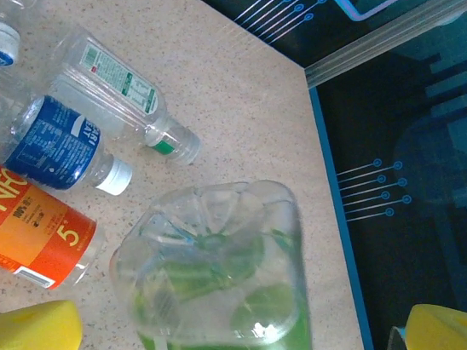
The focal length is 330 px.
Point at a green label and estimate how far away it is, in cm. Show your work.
Pixel: (100, 64)
Endpoints: (84, 52), (157, 105)
Apparent size = √((157 − 84)² + (105 − 52)²) = 90 px
Actual size ≈ 7.5 cm
Depth = focal length × actual size / apparent size = 330 × 7.5 / 90 = 27.5 cm
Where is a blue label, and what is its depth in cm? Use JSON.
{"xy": [54, 152], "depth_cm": 23.6}
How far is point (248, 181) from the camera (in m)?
0.497
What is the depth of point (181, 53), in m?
0.457
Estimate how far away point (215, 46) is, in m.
0.522
